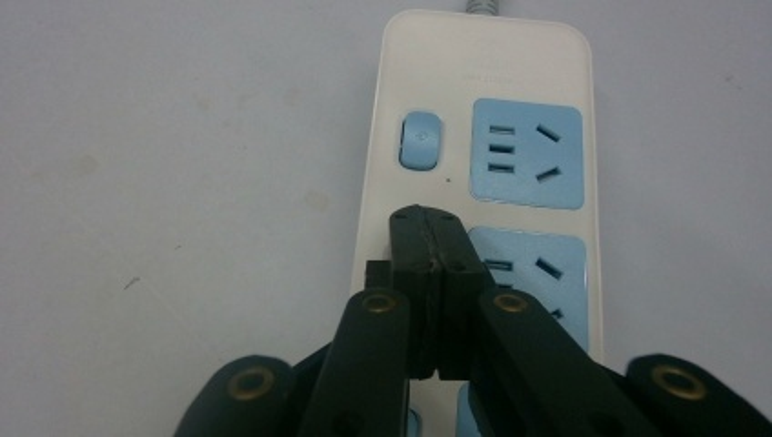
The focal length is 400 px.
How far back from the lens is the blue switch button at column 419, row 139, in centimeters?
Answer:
12.0 centimeters or so.
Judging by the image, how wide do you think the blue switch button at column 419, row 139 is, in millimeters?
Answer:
I'd estimate 12 millimeters.
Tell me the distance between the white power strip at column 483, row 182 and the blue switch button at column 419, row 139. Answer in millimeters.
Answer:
Looks like 23 millimeters.
